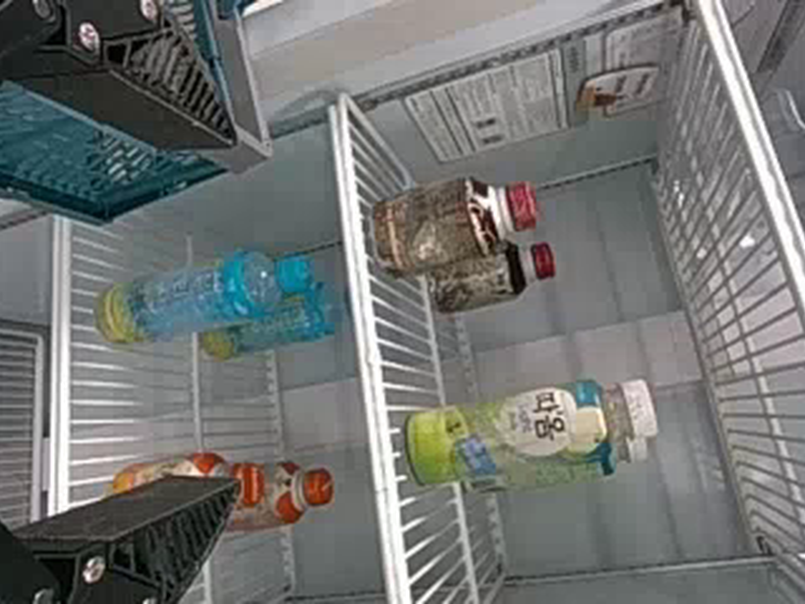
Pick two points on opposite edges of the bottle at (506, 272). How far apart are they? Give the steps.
Actual span ≈ 12.7 cm
Edges: (433, 299), (551, 256)
Apparent span = √((551 − 433)² + (299 − 256)²) = 126 px
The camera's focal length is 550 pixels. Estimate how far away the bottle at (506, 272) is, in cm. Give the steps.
Distance from the camera = focal length × actual span / apparent span = 550 × 12.7 / 126 = 55.4 cm
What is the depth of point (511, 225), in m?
0.42
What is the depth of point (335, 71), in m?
0.44
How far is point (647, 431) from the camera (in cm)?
37.6
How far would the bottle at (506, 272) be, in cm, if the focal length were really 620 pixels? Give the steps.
Distance from the camera = focal length × actual span / apparent span = 620 × 12.7 / 126 = 62.5 cm
